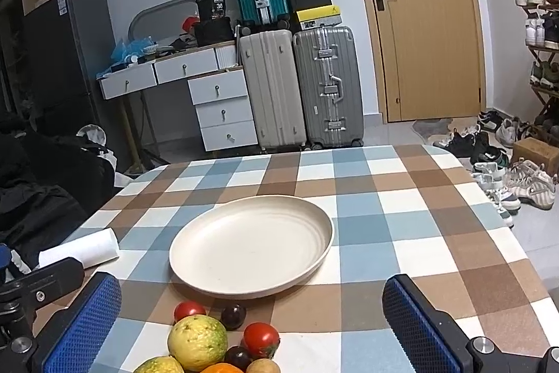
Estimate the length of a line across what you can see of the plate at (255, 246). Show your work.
True span ≈ 20.8 cm
Edge pixels: (170, 264), (333, 231)
Span in the image = √((333 - 170)² + (264 - 231)²) = 166 px
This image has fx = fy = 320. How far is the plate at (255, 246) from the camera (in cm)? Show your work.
Distance = focal length · true span / span in the image = 320 · 20.8 / 166 = 40.1 cm
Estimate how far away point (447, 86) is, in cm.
235.4
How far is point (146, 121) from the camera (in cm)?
262.0
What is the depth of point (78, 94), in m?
2.077
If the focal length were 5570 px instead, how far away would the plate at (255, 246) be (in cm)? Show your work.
Distance = focal length · true span / span in the image = 5570 · 20.8 / 166 = 697.9 cm
